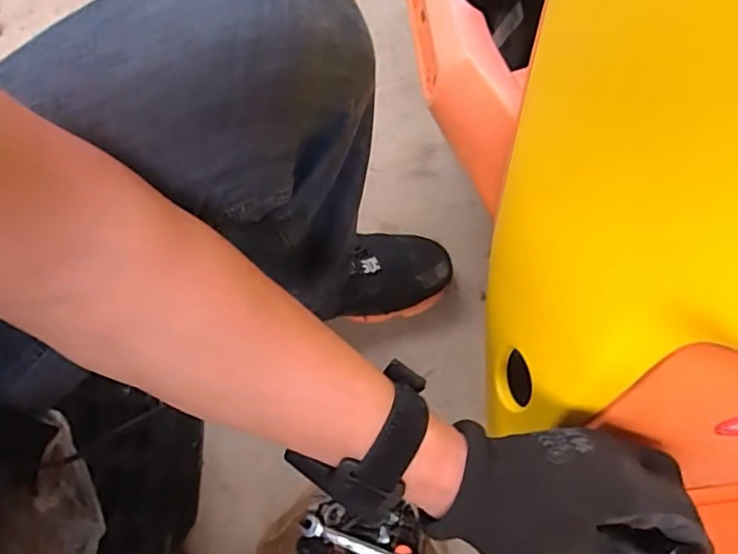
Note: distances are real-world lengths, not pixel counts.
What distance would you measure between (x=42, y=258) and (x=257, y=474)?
477 millimetres

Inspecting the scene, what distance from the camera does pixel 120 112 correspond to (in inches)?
9.97

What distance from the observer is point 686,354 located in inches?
11.71

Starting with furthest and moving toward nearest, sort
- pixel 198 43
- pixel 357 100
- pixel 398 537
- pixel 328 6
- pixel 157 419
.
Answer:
pixel 398 537 → pixel 157 419 → pixel 357 100 → pixel 328 6 → pixel 198 43

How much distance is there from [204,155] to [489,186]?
28.3 cm

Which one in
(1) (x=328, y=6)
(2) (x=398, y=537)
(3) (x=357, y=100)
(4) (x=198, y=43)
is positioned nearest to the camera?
(4) (x=198, y=43)

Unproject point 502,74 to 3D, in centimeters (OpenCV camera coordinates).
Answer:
(10.5, -16.0, 45.8)

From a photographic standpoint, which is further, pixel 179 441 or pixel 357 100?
pixel 179 441

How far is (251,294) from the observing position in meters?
0.271

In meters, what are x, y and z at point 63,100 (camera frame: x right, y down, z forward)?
(-0.135, -0.078, 0.258)

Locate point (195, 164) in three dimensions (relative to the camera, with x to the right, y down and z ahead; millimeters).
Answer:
(-78, -51, 265)

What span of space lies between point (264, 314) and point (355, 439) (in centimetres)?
7.5

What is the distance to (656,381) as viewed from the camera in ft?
1.028

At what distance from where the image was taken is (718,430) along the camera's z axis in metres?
0.339

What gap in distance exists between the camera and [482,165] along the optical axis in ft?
1.568

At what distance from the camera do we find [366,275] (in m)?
0.644

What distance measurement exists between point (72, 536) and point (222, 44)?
1.382ft

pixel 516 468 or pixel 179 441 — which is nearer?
pixel 516 468

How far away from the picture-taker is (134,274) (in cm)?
24.7

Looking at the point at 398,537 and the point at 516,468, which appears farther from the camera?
the point at 398,537

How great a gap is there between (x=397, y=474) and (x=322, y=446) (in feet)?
0.129

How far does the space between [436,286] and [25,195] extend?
1.609 feet

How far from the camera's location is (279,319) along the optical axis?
0.908 feet
